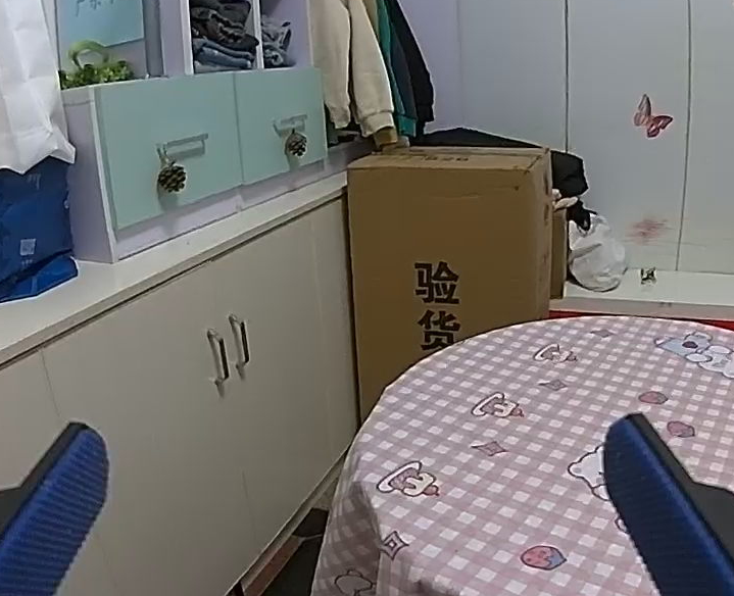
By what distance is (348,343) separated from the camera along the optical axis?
62.90 inches

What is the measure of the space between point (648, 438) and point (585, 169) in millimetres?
1968

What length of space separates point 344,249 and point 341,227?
5.8 cm

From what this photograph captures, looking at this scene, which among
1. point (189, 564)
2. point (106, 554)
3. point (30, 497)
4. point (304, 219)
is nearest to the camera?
point (30, 497)

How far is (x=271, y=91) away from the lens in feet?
4.317

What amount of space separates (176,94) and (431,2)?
3.655ft

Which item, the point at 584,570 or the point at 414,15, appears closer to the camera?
the point at 584,570

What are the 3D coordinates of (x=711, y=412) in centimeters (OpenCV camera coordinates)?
(36.0, 12.6, 58.1)

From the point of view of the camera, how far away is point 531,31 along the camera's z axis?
1.813m

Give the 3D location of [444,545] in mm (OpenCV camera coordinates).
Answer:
(60, 190, 453)

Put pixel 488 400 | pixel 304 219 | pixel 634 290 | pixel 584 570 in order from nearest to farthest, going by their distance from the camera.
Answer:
pixel 584 570 < pixel 488 400 < pixel 304 219 < pixel 634 290

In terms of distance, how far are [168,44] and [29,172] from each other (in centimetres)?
40.7

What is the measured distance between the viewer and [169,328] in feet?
3.168

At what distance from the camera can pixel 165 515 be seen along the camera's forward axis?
38.77 inches

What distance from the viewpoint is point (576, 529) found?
0.454m

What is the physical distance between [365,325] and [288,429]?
34.9 centimetres

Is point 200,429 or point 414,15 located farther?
point 414,15

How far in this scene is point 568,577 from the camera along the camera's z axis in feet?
1.326

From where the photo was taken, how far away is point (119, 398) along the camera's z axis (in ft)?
2.861

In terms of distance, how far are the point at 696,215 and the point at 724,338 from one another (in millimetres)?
1267

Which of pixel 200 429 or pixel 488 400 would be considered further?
pixel 200 429

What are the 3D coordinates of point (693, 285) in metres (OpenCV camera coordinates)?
(1.010, -0.025, 1.756)

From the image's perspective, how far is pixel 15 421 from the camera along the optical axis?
0.689 m
